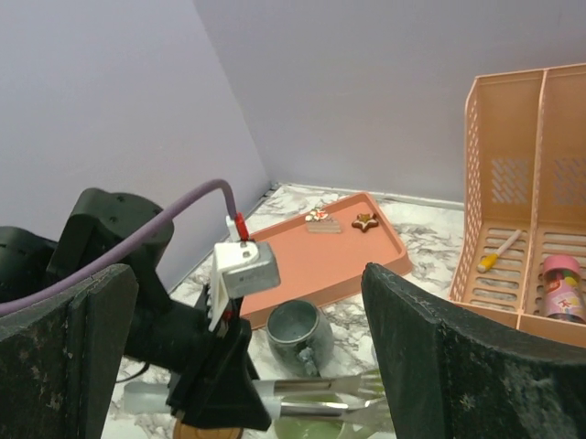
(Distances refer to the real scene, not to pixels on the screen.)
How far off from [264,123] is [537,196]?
1.982 feet

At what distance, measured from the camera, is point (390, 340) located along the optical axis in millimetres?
120

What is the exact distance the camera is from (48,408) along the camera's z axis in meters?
0.085

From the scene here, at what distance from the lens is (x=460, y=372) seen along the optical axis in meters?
0.079

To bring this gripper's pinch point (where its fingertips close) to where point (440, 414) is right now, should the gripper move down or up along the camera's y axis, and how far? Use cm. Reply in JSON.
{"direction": "down", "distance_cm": 2.2}

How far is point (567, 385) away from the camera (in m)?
0.052

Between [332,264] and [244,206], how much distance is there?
38.8cm

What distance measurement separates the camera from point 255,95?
36.59 inches

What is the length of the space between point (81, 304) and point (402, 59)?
2.263 feet

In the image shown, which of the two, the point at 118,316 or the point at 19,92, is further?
the point at 19,92

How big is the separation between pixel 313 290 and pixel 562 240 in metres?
0.396

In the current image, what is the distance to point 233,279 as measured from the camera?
288 mm

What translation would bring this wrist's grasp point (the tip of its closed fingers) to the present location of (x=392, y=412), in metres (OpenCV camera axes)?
(0.047, 0.037, -0.029)

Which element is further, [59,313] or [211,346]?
[211,346]

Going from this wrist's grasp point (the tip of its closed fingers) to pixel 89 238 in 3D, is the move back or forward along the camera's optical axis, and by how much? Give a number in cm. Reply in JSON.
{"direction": "forward", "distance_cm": 10.4}

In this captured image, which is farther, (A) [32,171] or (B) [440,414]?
(A) [32,171]

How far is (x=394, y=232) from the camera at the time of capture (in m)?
0.736

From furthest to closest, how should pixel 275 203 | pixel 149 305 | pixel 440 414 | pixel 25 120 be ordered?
1. pixel 275 203
2. pixel 25 120
3. pixel 149 305
4. pixel 440 414

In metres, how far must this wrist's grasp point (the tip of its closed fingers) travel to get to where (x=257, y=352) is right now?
0.547

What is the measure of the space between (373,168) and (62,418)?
0.828 metres

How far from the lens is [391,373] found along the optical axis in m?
0.119

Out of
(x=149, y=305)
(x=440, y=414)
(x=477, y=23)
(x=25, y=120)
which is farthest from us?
(x=25, y=120)

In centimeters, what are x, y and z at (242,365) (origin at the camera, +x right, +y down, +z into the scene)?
(-4.1, 11.6, 31.3)

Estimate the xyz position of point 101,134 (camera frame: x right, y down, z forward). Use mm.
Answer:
(-364, -161, 726)

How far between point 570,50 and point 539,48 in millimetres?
35

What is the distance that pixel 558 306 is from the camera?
520 millimetres

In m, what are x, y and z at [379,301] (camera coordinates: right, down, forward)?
(0.028, 0.026, 0.130)
